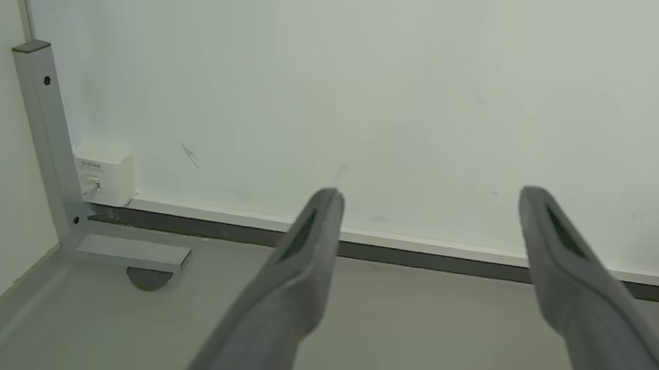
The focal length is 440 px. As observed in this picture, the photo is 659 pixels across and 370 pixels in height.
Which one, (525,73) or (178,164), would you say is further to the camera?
(178,164)

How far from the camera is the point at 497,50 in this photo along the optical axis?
2.065 feet

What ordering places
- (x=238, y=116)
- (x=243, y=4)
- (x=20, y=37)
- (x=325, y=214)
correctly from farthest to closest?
(x=238, y=116) → (x=243, y=4) → (x=20, y=37) → (x=325, y=214)

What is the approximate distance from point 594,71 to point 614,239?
0.349m

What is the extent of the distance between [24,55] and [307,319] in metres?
0.654

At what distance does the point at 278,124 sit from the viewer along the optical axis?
2.515 feet

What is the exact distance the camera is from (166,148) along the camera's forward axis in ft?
2.732

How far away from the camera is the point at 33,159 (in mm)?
669

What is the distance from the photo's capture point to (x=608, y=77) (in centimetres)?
61.2

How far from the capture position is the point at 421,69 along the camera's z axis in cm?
67.0

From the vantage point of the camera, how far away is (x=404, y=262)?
0.860 metres

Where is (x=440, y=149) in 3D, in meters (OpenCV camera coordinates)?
(0.191, -0.062, 0.732)

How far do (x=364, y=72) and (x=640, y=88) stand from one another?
1.466ft

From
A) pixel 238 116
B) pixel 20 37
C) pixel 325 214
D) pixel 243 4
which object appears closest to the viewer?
pixel 325 214

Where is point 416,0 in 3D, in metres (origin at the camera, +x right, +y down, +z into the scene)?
(0.127, -0.272, 0.620)

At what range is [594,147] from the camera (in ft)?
2.209

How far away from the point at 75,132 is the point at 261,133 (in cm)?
32.9

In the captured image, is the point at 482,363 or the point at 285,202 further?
the point at 285,202

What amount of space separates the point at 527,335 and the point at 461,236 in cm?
21.3

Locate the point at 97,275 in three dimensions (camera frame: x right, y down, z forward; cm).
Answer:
(-38.1, 15.1, 81.9)

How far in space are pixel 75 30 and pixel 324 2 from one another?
1.308ft

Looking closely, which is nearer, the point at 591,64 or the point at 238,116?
the point at 591,64

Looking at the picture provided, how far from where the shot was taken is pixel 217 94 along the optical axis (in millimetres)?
761
